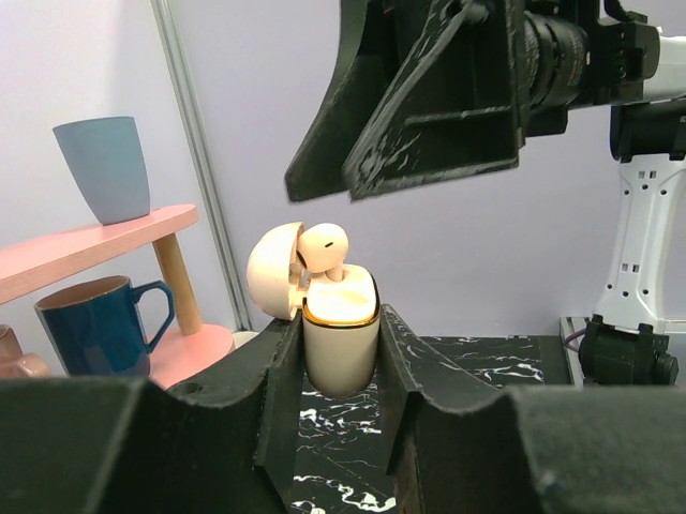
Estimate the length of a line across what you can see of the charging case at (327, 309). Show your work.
Real size ≈ 5.1 cm
Edges: (271, 230), (372, 373)
Size in pixels = √((372 - 271)² + (373 - 230)²) = 175 px
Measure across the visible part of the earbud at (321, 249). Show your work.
Real size ≈ 1.6 cm
Edges: (317, 272), (327, 224)
Size in pixels = √((327 - 317)² + (272 - 224)²) = 49 px
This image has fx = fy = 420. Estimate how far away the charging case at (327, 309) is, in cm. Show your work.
Depth = focal length × real size / size in pixels = 420 × 5.1 / 175 = 12.2 cm
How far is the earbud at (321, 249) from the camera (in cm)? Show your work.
Depth = focal length × real size / size in pixels = 420 × 1.6 / 49 = 13.7 cm
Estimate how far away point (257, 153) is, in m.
0.910
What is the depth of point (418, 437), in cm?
6.1
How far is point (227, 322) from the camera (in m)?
1.050
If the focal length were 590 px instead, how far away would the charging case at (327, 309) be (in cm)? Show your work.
Depth = focal length × real size / size in pixels = 590 × 5.1 / 175 = 17.2 cm
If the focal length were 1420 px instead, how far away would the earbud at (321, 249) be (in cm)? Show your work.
Depth = focal length × real size / size in pixels = 1420 × 1.6 / 49 = 46.4 cm
